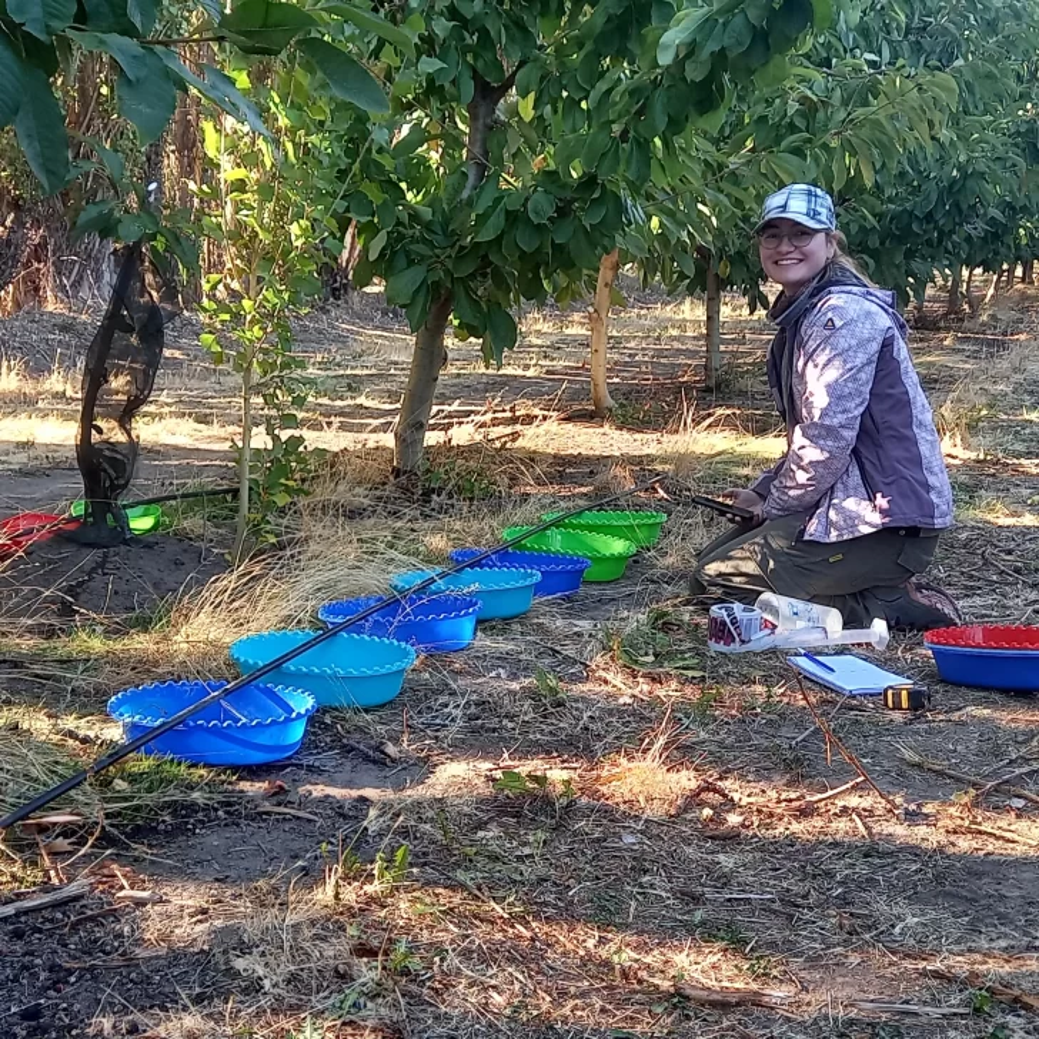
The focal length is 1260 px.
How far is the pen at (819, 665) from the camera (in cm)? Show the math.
Edge pixels: (796, 664), (836, 669)
True span across the view ≈ 12.1 cm
Span in pixels = √((836 - 796)² + (669 - 664)²) = 40 px
Depth = focal length · true span / span in pixels = 1260 · 12.1 / 40 = 381.1 cm
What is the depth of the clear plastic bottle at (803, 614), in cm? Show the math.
Edge pixels: (754, 606), (842, 628)
True span across the view ≈ 29.4 cm
Span in pixels = √((842 - 754)² + (628 - 606)²) = 91 px
Depth = focal length · true span / span in pixels = 1260 · 29.4 / 91 = 407.1 cm
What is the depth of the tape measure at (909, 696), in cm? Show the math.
Edge pixels: (882, 698), (930, 698)
True span across the view ≈ 13.3 cm
Span in pixels = 930 - 882 = 48 px
Depth = focal length · true span / span in pixels = 1260 · 13.3 / 48 = 349.1 cm
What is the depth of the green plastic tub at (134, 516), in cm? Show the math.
Edge pixels: (69, 513), (162, 519)
True span across the view ≈ 37.2 cm
Span in pixels = √((162 - 69)² + (519 - 513)²) = 93 px
Depth = focal length · true span / span in pixels = 1260 · 37.2 / 93 = 504.0 cm
